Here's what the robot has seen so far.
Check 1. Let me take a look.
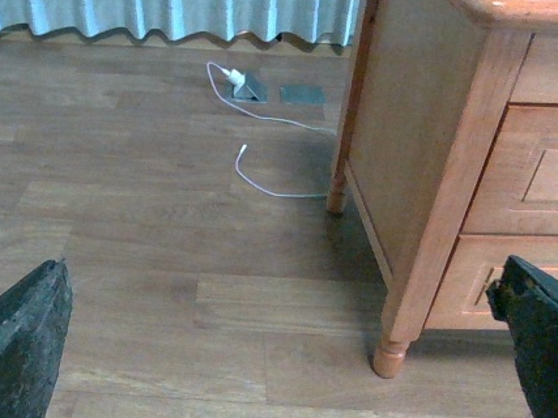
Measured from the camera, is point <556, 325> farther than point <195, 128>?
no

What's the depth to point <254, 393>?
about 70.0 cm

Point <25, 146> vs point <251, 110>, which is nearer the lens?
point <25, 146>

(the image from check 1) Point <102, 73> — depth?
about 148.0 cm

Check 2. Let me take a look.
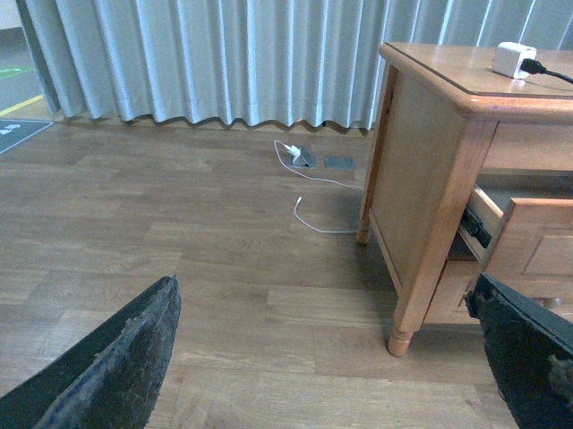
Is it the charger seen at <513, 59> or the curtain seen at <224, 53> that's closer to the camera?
the charger

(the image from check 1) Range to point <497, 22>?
about 41.4 cm

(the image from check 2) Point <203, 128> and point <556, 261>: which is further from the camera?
point <203, 128>

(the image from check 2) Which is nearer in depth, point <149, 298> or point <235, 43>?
point <149, 298>

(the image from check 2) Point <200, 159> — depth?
about 145.6 cm

